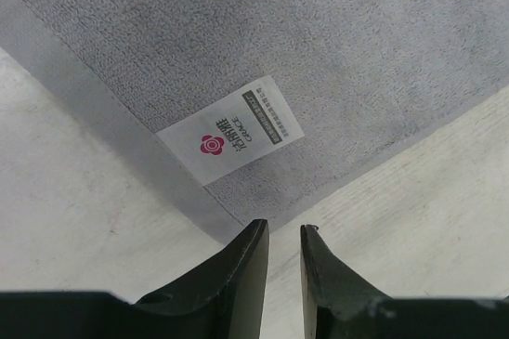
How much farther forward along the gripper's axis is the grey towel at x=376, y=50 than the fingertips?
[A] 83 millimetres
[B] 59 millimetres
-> B
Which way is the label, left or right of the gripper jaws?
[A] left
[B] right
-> A
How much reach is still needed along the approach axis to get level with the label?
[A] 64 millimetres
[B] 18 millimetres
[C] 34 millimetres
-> C
